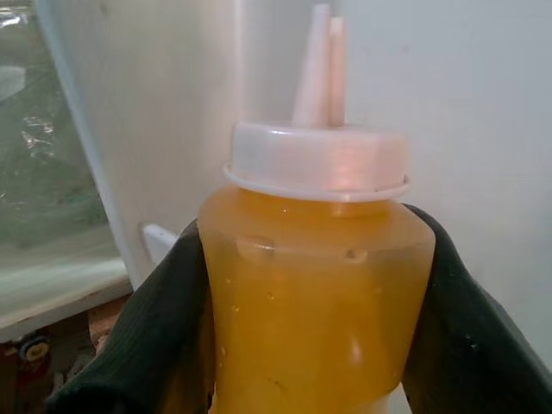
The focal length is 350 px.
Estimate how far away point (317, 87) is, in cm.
6.3
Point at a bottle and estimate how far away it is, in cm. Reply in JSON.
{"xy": [319, 262], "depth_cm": 5.6}
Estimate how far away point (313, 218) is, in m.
0.060
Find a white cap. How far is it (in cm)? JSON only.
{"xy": [321, 159], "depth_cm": 5.8}
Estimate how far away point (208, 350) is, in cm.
6.4
